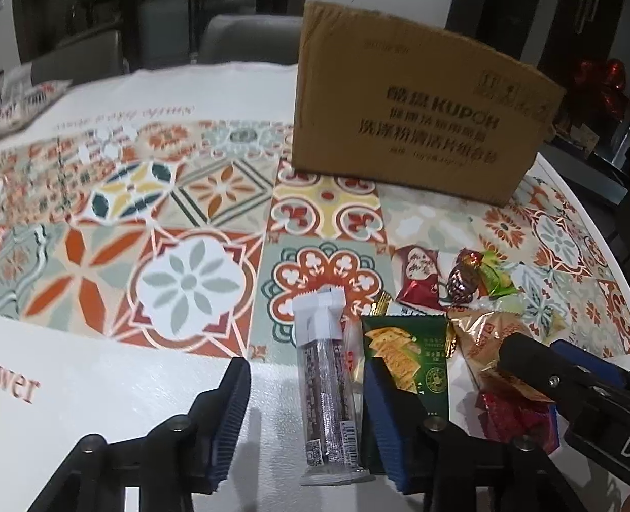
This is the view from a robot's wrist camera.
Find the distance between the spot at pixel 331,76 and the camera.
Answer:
The spot at pixel 331,76 sits about 20.3 cm away.
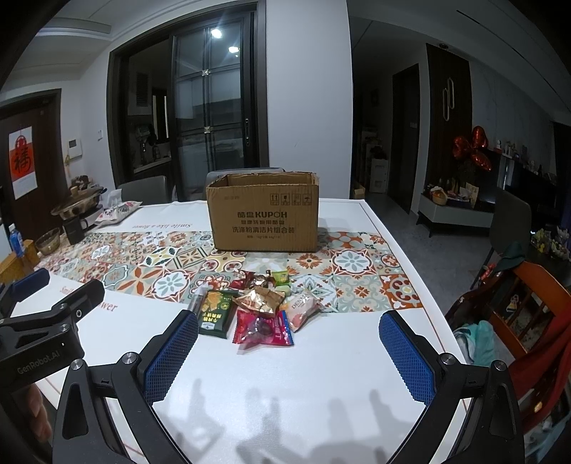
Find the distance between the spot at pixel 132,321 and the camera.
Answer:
The spot at pixel 132,321 sits about 29.6 cm away.
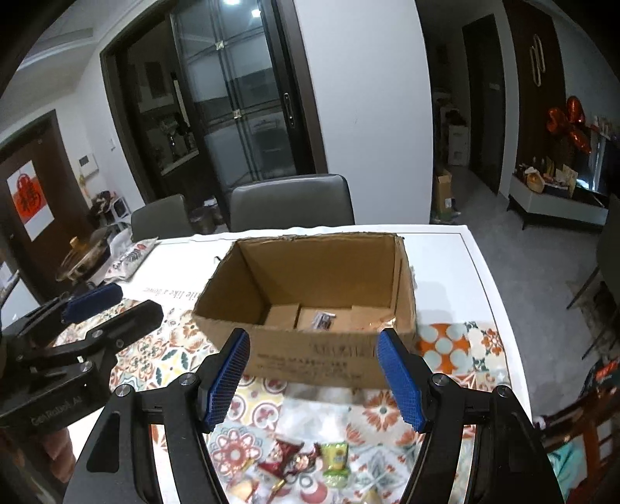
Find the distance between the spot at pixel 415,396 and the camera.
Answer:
The spot at pixel 415,396 sits about 7.3 cm away.
